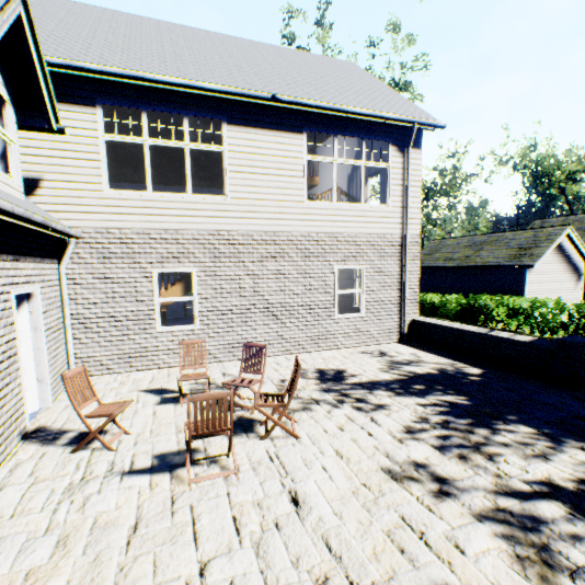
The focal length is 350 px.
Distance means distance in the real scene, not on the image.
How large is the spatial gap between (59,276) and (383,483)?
7768 mm

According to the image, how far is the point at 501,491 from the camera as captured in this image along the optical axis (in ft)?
12.3

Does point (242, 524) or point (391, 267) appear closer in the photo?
point (242, 524)

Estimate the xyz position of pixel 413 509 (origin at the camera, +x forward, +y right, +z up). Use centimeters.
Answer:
(350, 126, -227)

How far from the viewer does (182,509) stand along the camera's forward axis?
3.63m

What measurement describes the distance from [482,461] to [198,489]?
355 centimetres

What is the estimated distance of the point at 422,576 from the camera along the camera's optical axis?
2.71 metres

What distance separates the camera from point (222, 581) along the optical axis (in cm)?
275

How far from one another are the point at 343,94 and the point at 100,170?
7291 mm

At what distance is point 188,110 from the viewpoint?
8929 mm

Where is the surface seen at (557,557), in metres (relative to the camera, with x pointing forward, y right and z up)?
(2.85, 2.29, -2.29)

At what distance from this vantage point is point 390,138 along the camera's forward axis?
1088 centimetres

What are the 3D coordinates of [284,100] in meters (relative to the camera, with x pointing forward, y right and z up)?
(9.28, -0.20, 4.90)

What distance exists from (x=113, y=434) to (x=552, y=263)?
2449 centimetres

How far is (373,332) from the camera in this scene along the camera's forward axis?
11093 mm

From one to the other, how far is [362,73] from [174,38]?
7113 mm

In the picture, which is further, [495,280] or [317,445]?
[495,280]

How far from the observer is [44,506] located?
12.3 ft

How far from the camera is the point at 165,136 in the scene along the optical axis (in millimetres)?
11526

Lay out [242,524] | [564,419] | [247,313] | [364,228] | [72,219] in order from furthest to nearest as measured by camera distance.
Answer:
[364,228], [247,313], [72,219], [564,419], [242,524]

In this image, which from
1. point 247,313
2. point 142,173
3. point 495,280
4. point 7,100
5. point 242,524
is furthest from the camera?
point 495,280

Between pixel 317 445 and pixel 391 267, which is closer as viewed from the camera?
pixel 317 445

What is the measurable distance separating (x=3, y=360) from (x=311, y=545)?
4.79 meters
